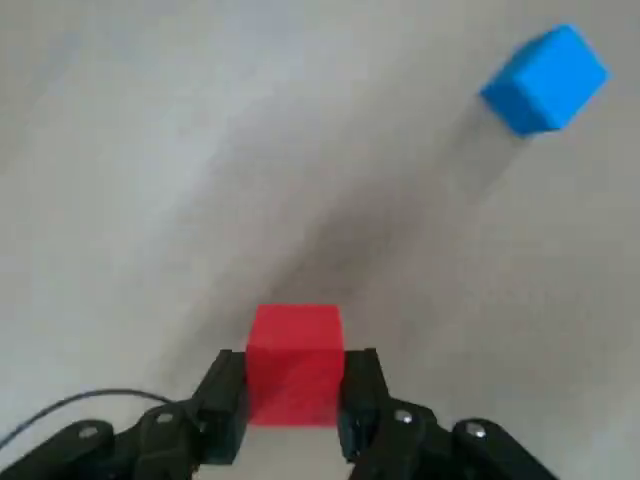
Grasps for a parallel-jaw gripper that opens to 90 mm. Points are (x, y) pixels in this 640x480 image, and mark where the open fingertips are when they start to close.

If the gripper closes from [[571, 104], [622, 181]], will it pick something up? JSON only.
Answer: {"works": false, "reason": "finger_hits_object"}

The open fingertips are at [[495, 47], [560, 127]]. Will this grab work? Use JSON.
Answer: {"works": true}

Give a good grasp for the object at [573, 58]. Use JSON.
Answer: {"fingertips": [[501, 156], [559, 18]]}

